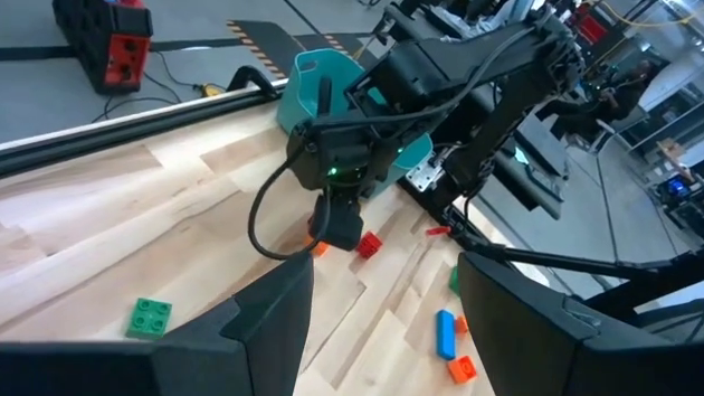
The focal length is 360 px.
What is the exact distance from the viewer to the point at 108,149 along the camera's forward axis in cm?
44.7

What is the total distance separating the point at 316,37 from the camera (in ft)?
10.05

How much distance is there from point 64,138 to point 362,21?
4024 millimetres

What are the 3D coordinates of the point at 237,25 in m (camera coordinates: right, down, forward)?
(-0.781, -1.177, 2.474)

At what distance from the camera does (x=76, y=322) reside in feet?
1.07

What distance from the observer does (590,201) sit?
449.5cm

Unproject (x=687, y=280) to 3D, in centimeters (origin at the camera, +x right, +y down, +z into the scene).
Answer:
(55.1, 13.5, 58.3)

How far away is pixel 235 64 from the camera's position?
7.141 ft

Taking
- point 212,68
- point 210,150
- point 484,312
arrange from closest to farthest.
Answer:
point 484,312, point 210,150, point 212,68

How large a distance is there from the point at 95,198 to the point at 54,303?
0.406ft

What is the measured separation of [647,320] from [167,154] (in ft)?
6.43

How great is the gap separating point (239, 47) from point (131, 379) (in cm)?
258.5

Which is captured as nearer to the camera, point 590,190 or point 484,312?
point 484,312

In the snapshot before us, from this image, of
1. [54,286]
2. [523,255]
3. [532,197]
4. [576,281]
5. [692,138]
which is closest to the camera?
[54,286]

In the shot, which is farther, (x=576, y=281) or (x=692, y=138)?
(x=692, y=138)

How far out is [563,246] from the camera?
327.0cm

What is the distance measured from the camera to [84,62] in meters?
1.52

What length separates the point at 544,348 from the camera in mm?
65

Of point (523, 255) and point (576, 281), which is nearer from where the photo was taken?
point (523, 255)

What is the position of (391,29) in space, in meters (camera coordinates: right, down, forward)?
(0.119, -0.503, 1.085)

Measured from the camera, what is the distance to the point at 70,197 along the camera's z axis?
388mm

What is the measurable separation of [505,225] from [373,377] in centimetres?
270.4

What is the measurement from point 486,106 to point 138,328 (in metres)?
0.98
